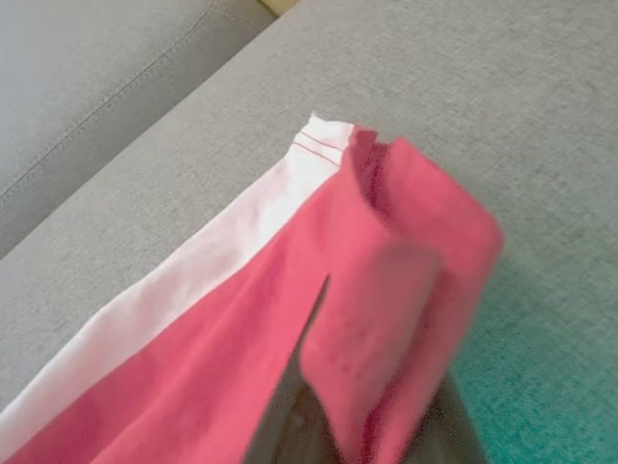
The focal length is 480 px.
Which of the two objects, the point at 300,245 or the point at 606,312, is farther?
the point at 300,245

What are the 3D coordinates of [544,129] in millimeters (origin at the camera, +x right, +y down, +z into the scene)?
(82, -36, 159)

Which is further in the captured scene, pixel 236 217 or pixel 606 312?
pixel 236 217

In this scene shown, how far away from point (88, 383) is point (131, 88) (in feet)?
1.282

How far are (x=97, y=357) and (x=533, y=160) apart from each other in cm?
16.0

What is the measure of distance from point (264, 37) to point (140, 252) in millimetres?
174

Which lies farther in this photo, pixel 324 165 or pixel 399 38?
pixel 399 38

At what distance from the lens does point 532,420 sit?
0.114 meters

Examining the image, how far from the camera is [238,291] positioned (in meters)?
0.152

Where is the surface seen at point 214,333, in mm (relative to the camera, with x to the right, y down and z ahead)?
(-27, 30, 144)

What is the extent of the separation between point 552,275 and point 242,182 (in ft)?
0.455

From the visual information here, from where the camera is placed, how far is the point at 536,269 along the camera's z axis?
0.133m

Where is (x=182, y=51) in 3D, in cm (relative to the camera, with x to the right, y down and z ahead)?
(-12.5, -18.0, 49.4)

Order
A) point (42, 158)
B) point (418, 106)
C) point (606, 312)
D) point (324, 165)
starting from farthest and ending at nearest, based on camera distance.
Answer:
point (42, 158) > point (418, 106) > point (324, 165) > point (606, 312)

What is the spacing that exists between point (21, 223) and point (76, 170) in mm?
75

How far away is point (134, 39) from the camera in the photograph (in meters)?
0.504

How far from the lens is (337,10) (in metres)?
0.286

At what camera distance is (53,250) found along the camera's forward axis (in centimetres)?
27.9

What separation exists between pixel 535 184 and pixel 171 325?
12.9 cm

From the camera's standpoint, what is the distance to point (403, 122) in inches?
7.60

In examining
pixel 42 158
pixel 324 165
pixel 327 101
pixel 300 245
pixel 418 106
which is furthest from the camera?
pixel 42 158

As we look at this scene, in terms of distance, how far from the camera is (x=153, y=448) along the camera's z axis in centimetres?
13.3

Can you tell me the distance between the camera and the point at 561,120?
0.157 m
